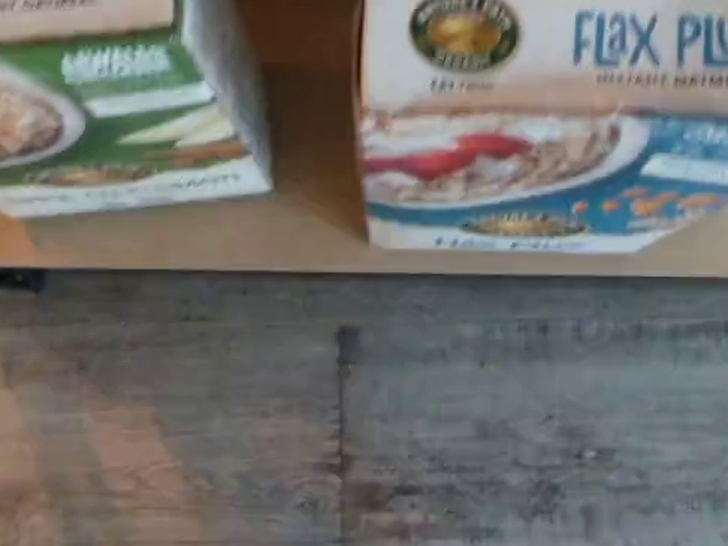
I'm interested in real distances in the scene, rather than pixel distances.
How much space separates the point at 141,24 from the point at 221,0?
72 millimetres

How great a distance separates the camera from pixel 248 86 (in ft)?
1.183

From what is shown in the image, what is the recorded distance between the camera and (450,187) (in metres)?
0.301

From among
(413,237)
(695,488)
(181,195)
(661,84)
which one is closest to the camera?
(661,84)

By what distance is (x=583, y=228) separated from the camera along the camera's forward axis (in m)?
0.346

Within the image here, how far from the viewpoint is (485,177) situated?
292 mm

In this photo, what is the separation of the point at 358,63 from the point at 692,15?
88 millimetres

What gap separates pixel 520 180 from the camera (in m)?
0.295

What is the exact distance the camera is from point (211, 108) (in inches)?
11.49

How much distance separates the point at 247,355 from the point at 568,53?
0.314m

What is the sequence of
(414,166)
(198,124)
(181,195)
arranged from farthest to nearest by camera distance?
1. (181,195)
2. (198,124)
3. (414,166)

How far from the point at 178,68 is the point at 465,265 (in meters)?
0.210

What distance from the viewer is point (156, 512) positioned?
0.506 metres

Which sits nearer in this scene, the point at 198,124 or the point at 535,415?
the point at 198,124

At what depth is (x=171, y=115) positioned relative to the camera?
29.2 cm

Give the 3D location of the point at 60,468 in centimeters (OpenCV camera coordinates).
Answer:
(-17.2, 11.1, 51.0)

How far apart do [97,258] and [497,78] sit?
262 millimetres

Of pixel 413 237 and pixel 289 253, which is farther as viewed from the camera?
pixel 289 253

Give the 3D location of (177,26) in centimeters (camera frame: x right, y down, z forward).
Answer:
(-4.9, -6.5, 23.7)

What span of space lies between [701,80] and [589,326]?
0.923ft

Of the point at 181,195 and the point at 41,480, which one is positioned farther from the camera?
the point at 41,480

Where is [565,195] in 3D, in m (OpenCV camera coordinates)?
(0.069, -0.026, 0.308)

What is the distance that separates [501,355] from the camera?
50.4cm
